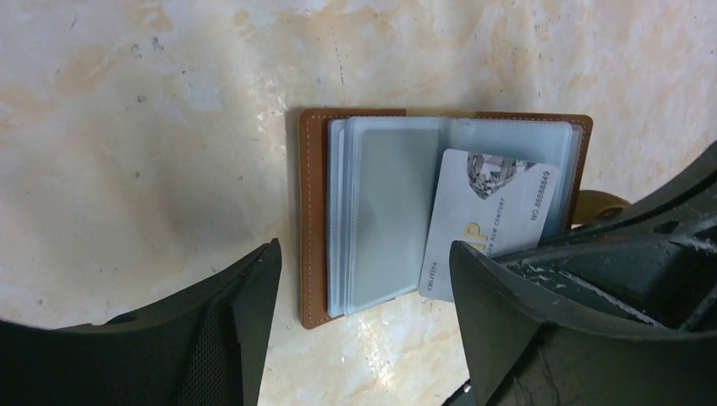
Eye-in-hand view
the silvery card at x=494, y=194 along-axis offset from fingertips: 4 cm.
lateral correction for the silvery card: 6 cm to the right.
